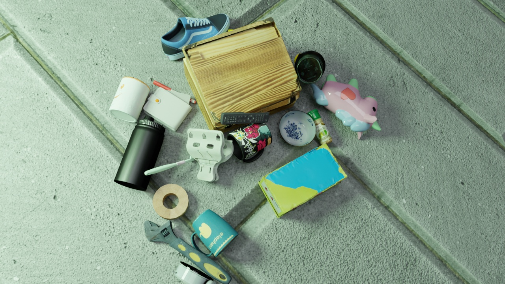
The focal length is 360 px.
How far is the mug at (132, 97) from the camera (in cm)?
102.7
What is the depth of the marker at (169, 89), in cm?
108.9
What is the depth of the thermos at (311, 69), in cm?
106.9
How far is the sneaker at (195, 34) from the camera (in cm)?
111.0
